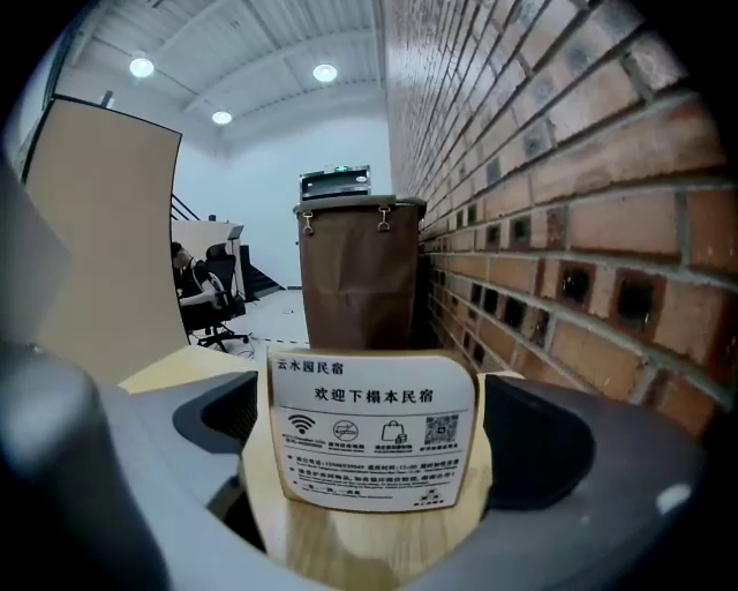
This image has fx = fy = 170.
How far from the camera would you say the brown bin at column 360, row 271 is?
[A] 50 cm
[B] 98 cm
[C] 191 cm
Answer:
A
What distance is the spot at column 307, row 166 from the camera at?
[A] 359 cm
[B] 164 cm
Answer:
A
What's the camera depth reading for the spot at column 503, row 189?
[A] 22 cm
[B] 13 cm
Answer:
A
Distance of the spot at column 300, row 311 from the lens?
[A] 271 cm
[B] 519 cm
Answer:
A
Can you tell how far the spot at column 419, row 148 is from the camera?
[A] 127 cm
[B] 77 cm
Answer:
B
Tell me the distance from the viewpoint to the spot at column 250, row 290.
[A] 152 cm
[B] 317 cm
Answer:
B
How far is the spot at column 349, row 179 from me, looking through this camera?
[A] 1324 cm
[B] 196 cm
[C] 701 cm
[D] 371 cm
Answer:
D
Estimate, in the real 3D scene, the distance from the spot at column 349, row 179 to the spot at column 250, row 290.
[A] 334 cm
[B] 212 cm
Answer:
A
